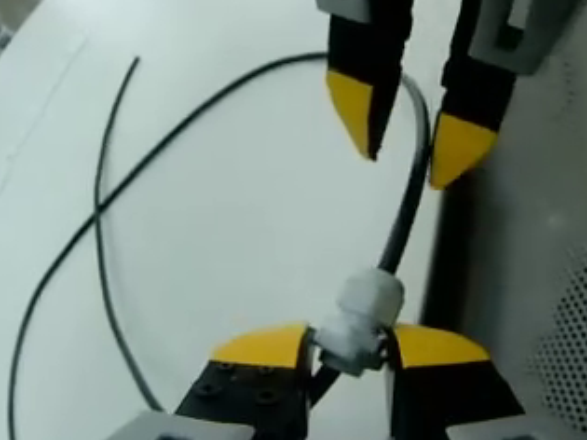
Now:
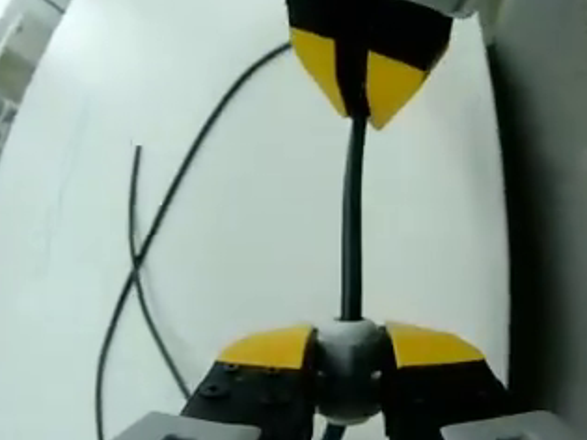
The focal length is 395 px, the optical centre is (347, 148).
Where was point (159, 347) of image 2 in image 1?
[103, 291]
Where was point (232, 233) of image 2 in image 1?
[192, 197]
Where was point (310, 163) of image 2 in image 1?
[279, 149]
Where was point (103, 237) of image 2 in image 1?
[68, 176]
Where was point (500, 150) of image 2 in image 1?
hidden
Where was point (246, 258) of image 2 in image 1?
[200, 222]
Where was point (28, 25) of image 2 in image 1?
out of view
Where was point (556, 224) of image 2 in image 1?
[489, 253]
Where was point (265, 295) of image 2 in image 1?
[209, 259]
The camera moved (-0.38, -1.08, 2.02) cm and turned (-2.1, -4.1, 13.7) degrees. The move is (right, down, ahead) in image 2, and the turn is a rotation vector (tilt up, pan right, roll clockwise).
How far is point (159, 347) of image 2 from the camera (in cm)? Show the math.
Match in image 1: (103, 291)
Lens distortion: too large to triangulate
Depth ≈ 26.8 cm
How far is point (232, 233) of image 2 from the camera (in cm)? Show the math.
Match in image 1: (192, 197)
Lens distortion: too large to triangulate
Depth ≈ 28.5 cm
